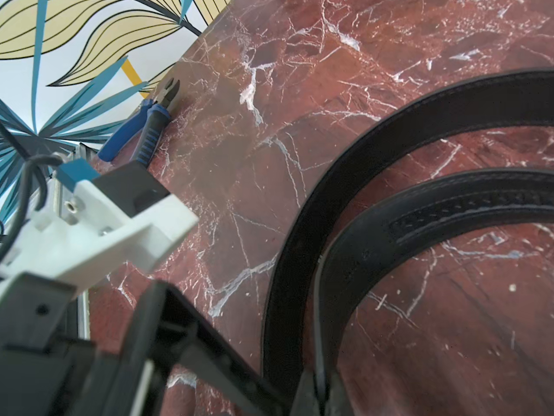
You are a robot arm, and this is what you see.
Looking through the camera, the spot at pixel (382, 185) is about 172 millimetres away.
Looking at the spot at pixel (49, 112) and the spot at pixel (242, 323), the camera sits closer to the spot at pixel (242, 323).
In camera coordinates, the spot at pixel (59, 102) has a depth of 529 millimetres.
The distance between the lens and the spot at pixel (383, 354) is 132 millimetres.
The camera sees the spot at pixel (532, 249) at a depth of 113 millimetres.
In the real scene, the spot at pixel (382, 185) and the spot at pixel (392, 320) are separated by 75 millimetres, point to point.
The distance from the camera to the spot at pixel (392, 320) is 136 millimetres.
